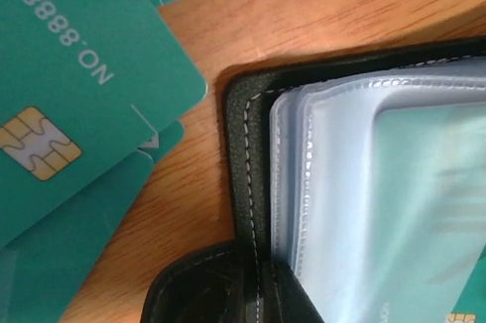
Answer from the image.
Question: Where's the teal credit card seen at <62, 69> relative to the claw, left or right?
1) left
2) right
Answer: 1

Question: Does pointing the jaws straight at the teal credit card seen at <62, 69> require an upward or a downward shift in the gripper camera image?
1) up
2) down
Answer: 1

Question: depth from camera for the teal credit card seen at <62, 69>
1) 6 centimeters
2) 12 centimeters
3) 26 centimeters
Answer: 1

